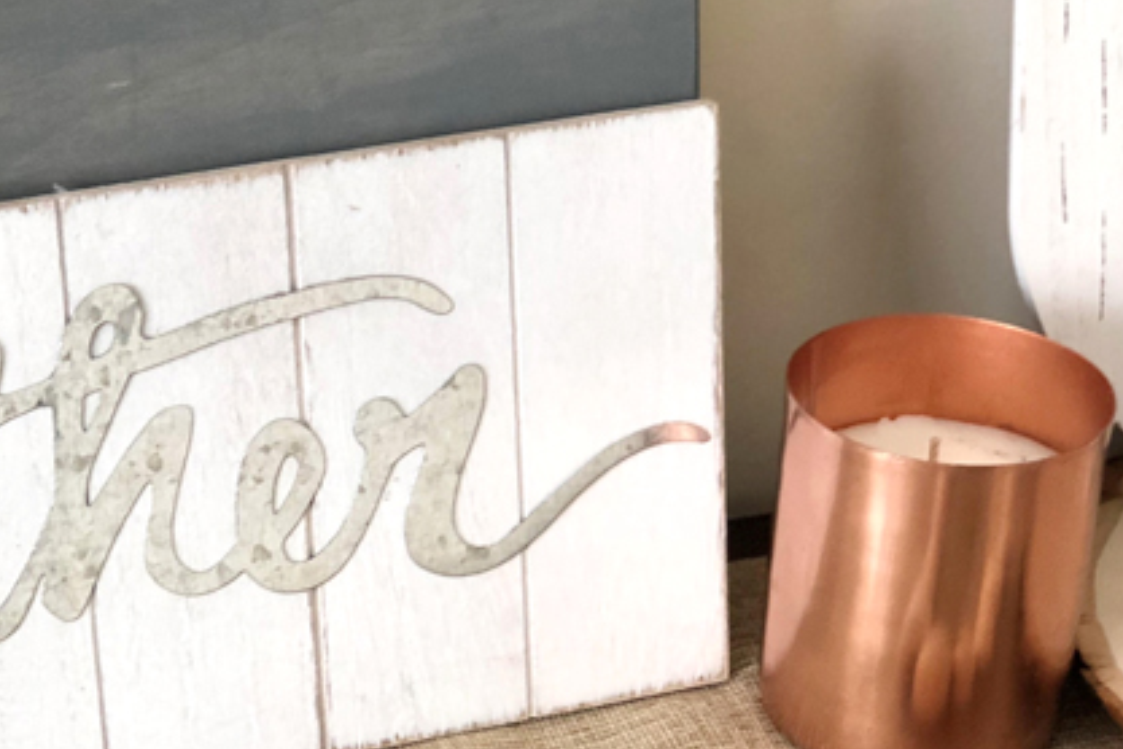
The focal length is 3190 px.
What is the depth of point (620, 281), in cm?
78.3
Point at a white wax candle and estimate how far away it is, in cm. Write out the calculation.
Location: (946, 440)
Opposite edges: (844, 429), (1051, 453)
Apparent span = √((1051 - 844)² + (453 - 429)²) = 208 px
Real span ≈ 5.2 cm
Depth = focal length × real span / apparent span = 3190 × 5.2 / 208 = 79.8 cm
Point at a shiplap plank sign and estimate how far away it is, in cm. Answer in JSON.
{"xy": [33, 505], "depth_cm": 75.8}
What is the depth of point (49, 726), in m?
0.773
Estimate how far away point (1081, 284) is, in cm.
82.5
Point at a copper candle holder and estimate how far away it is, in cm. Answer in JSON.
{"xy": [930, 548], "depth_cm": 74.9}
